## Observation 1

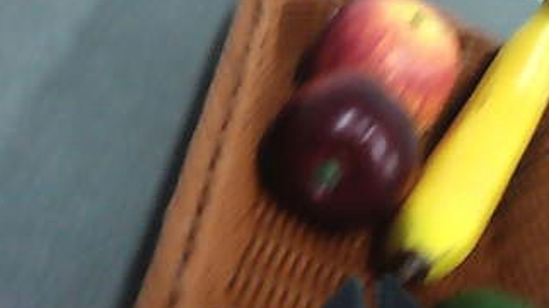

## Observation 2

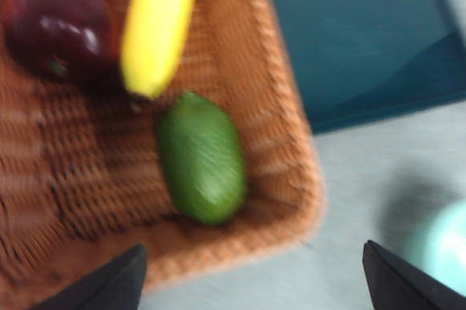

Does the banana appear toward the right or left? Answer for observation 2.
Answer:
left
